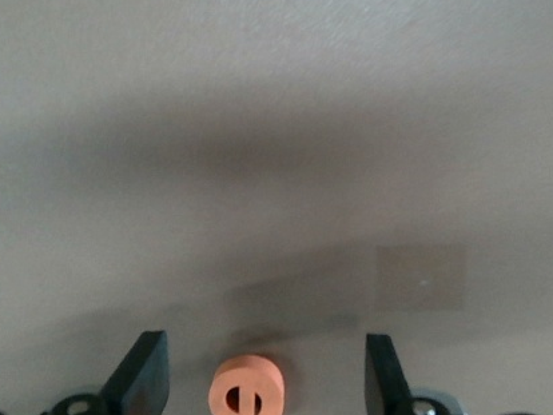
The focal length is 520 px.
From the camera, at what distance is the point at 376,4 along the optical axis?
0.15m

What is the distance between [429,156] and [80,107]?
4.40 inches

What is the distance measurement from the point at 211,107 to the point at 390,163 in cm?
6.0

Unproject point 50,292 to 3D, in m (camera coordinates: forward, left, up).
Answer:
(0.183, 0.077, -0.029)

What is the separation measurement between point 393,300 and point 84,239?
0.346ft

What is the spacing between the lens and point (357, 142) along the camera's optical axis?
16.2cm

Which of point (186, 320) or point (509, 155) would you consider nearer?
point (509, 155)

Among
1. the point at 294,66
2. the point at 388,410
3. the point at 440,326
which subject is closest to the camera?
the point at 388,410

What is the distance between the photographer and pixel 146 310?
0.18 m

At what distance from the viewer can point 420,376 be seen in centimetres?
18.3

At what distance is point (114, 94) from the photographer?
6.40 inches

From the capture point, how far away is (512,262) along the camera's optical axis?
0.557ft

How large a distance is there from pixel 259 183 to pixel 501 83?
0.270ft

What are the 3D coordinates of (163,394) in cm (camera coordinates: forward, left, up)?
(16.0, 3.3, -5.5)

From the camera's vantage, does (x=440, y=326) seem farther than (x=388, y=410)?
Yes

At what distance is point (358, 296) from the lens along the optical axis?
177 millimetres

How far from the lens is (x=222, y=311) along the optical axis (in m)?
0.18

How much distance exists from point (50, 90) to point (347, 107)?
0.09m

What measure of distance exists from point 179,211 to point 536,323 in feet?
0.42

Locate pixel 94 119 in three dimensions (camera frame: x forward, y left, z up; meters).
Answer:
(0.165, 0.058, 0.028)

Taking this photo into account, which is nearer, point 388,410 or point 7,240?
point 388,410

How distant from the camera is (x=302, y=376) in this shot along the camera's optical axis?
0.611ft

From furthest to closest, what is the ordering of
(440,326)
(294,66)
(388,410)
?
(440,326) > (294,66) > (388,410)
